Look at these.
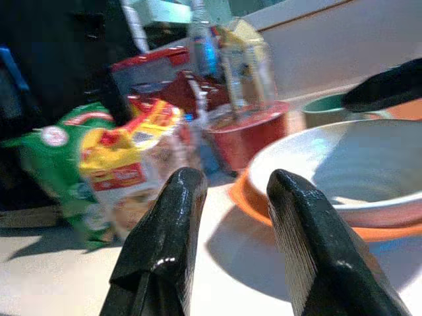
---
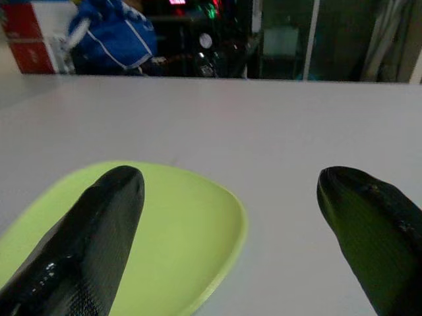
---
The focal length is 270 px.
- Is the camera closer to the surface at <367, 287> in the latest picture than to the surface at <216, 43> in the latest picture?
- Yes.
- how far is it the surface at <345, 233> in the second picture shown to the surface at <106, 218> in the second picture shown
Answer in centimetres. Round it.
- 7 centimeters.
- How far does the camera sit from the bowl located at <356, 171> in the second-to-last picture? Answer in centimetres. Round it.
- 27 centimeters.
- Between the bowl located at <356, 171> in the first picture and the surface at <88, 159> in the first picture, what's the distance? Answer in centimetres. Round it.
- 29 centimeters.
